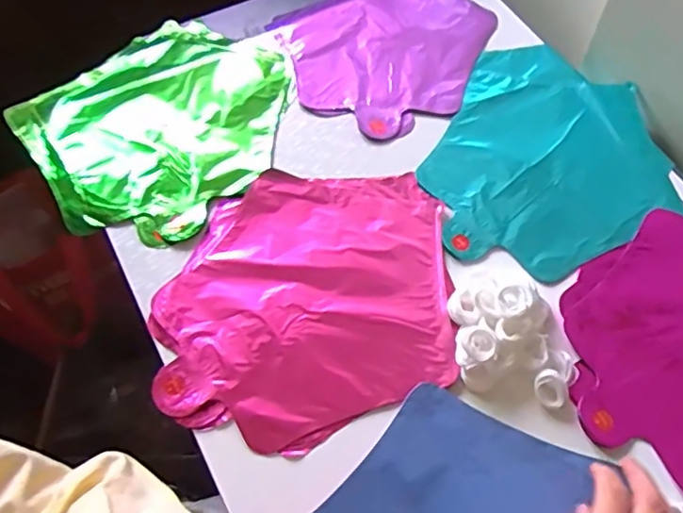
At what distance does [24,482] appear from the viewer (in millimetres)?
360

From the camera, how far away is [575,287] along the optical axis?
48.6cm

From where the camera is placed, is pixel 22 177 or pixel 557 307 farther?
pixel 22 177

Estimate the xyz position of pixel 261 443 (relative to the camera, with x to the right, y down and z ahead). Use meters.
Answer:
(-0.058, 0.137, 0.440)

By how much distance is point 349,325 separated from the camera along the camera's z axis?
478 mm

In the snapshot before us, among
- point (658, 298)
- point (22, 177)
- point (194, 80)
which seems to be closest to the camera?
point (658, 298)

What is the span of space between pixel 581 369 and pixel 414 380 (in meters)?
0.13

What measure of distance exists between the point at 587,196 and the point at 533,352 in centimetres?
17.6

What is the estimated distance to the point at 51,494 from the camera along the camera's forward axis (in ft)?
1.20

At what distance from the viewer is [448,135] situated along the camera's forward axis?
0.57 metres

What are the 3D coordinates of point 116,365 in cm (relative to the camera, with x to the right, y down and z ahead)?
(-38.8, 18.8, 105.7)

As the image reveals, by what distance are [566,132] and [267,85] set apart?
1.007ft

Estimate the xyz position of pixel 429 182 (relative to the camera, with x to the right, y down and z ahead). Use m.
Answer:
(0.082, -0.069, 0.546)

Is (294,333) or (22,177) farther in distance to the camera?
(22,177)

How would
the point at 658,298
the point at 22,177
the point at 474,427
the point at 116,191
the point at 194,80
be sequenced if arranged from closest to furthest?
the point at 474,427
the point at 658,298
the point at 116,191
the point at 194,80
the point at 22,177

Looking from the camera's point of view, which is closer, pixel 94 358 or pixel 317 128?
pixel 317 128

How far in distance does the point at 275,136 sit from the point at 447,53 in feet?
0.69

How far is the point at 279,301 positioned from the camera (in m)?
0.49

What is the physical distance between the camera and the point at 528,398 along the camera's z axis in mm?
440

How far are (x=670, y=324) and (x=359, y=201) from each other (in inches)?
11.11

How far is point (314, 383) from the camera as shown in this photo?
0.46 meters

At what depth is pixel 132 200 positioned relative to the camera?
54.6 cm

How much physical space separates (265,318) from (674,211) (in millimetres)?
381
